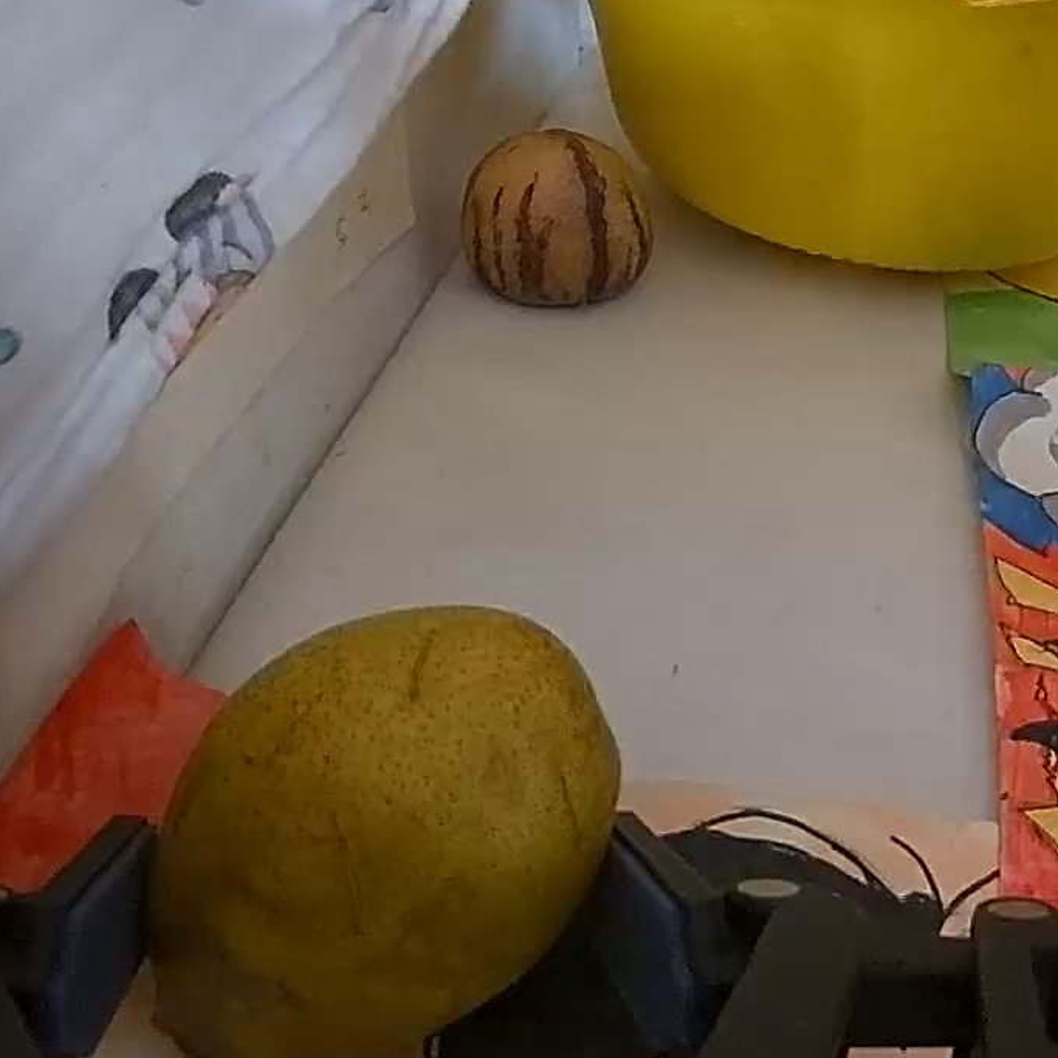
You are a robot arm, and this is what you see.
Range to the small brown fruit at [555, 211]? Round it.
0.28 metres
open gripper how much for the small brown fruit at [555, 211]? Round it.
0.05 metres
